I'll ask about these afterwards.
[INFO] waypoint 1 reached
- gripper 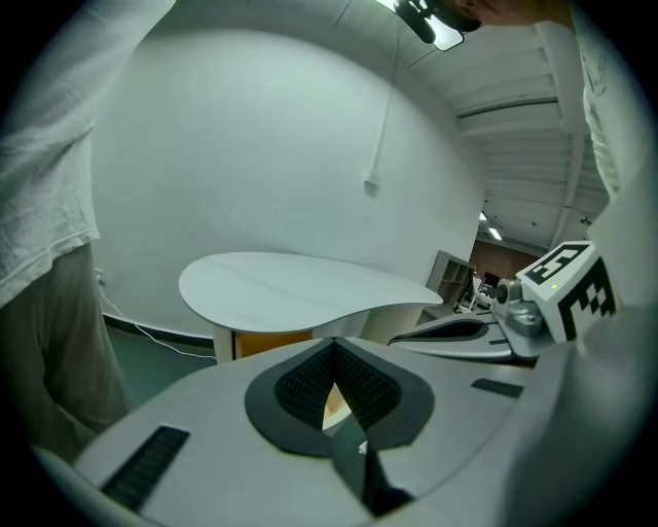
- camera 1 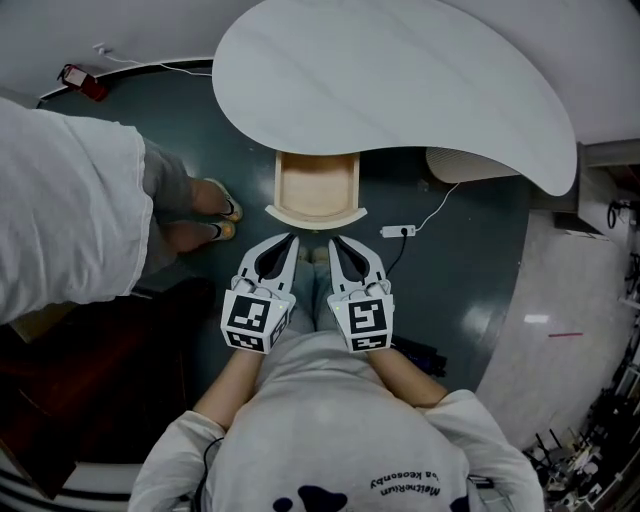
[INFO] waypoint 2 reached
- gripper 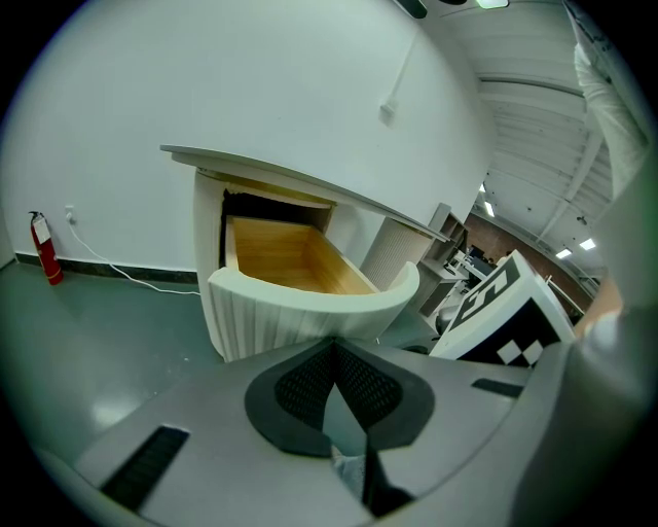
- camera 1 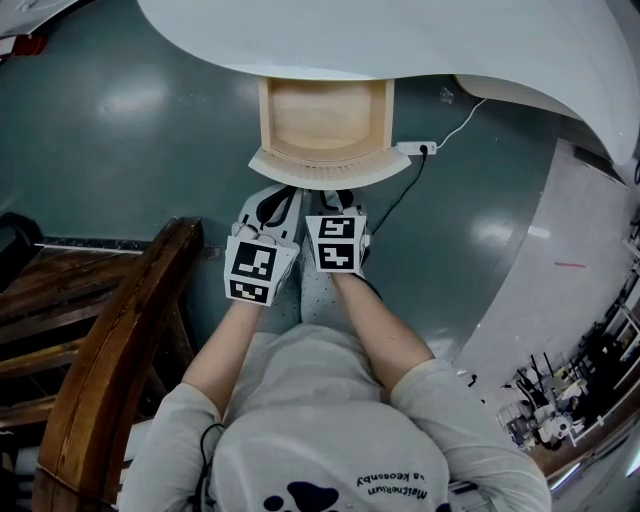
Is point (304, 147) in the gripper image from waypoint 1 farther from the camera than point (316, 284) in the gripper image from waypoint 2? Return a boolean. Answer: True
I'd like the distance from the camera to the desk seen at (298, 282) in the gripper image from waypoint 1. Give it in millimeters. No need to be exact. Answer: 517
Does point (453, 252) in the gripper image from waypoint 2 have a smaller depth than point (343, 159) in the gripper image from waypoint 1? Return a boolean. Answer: False
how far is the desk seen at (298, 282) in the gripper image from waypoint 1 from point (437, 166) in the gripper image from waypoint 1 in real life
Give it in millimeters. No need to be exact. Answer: 1491
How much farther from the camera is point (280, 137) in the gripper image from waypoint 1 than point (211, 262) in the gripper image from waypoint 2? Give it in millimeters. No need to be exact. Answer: 359
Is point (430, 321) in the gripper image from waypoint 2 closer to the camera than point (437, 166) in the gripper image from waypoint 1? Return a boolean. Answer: False
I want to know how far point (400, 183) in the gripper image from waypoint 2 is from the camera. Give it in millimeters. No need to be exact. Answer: 985
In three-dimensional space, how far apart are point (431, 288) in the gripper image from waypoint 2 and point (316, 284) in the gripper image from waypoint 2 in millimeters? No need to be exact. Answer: 1395
